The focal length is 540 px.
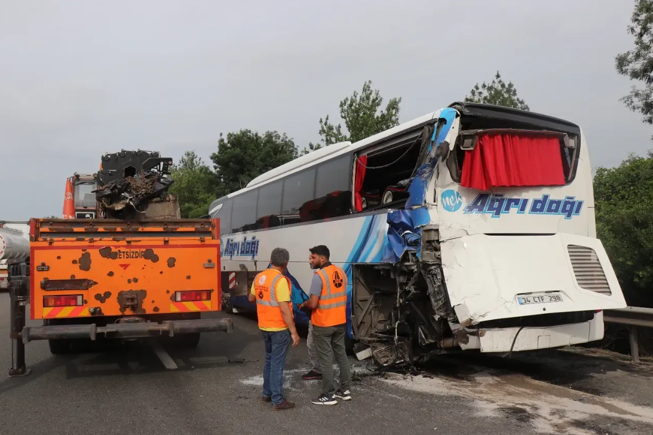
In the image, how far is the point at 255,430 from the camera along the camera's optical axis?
202 inches

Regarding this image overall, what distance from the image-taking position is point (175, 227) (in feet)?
25.0

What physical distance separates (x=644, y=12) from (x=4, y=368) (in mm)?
20280

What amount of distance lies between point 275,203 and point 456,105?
5621 millimetres

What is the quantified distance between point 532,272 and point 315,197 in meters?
4.22

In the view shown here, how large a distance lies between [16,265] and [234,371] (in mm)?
3658

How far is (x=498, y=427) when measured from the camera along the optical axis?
5123mm

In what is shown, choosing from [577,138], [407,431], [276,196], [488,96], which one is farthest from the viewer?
[488,96]

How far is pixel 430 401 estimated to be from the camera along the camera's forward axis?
19.8 ft

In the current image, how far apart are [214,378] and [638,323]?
5.92 meters

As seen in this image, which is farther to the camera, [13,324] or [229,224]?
[229,224]

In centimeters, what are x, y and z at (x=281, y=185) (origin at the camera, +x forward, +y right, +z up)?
(1126, -94, 67)

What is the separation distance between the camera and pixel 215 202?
56.8ft

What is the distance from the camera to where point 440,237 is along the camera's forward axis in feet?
21.4

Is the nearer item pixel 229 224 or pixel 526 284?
pixel 526 284

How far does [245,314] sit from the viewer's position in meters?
14.6

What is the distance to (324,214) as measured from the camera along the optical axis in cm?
919

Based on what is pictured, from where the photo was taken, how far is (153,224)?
754cm

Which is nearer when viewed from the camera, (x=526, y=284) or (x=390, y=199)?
(x=526, y=284)

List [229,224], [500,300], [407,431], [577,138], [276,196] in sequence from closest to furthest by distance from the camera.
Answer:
[407,431] < [500,300] < [577,138] < [276,196] < [229,224]

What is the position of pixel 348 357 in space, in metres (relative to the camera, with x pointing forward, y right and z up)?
(8.73, 0.36, -2.27)

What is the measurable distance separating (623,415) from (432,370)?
270 centimetres

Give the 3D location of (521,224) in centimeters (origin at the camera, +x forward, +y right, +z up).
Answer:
(698, 252, -9)
